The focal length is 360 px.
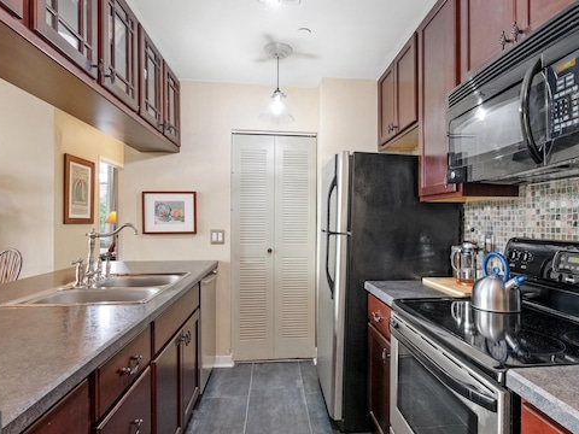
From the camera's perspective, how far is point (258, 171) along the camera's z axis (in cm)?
317

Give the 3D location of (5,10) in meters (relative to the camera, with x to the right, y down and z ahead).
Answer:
(-0.81, -0.59, 1.10)

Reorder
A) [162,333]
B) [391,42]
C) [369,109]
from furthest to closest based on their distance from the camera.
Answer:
1. [369,109]
2. [391,42]
3. [162,333]

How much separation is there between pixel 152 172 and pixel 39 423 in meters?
2.58

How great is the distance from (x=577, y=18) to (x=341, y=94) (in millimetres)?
2136

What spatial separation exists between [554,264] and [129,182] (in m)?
3.00

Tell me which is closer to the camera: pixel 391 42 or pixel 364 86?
pixel 391 42

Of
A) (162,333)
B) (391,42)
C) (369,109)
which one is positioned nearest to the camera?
(162,333)

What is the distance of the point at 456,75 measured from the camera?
1.61 meters

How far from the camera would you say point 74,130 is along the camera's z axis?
11.7ft

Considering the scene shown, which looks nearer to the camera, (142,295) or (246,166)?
(142,295)

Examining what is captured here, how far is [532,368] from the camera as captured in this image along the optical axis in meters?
0.79

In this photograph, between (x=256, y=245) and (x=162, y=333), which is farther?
(x=256, y=245)

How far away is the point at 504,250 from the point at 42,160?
11.9 ft

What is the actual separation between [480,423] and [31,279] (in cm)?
226

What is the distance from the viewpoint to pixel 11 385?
2.53ft

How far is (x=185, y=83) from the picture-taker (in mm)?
3124

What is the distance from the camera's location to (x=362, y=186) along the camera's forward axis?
2054mm

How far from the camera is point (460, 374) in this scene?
0.97 metres

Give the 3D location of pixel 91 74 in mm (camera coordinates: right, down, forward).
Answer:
(-822, -597, 1571)

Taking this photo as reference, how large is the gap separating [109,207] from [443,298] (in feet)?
14.3

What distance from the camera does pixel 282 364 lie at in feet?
10.1

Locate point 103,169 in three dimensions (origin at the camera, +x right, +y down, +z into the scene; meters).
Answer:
(-2.28, -0.59, 4.64)
